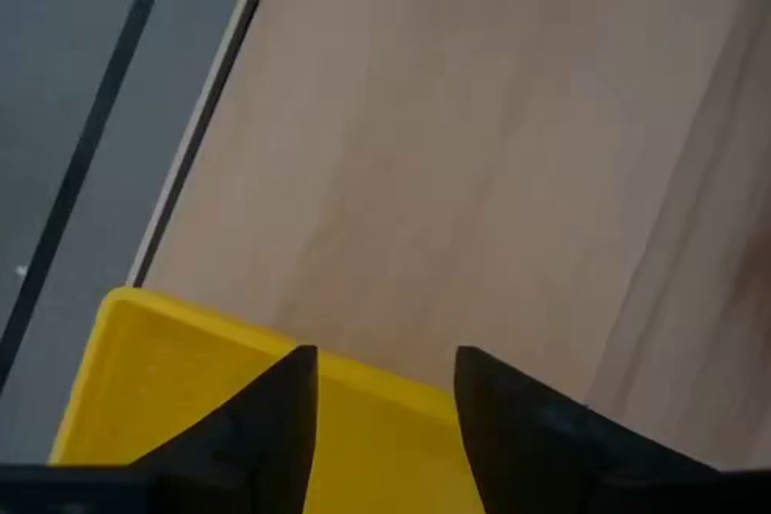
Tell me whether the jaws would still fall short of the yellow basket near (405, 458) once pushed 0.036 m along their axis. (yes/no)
Yes.

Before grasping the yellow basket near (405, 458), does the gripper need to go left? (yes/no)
No.

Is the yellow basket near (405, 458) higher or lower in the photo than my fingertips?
Lower.

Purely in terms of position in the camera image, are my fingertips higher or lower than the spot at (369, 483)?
Higher.

